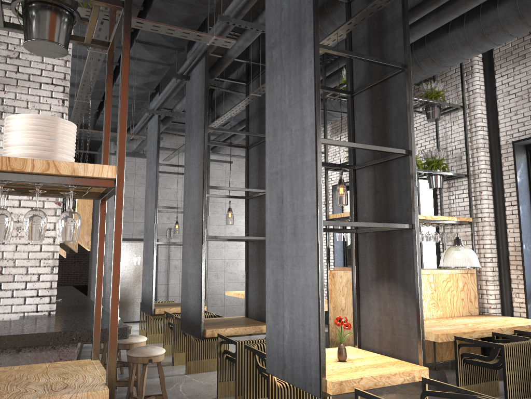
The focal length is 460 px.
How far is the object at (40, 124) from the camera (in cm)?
235.4
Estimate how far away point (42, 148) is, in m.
2.320
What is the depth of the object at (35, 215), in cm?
238.7
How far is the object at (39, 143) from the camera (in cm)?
234.0
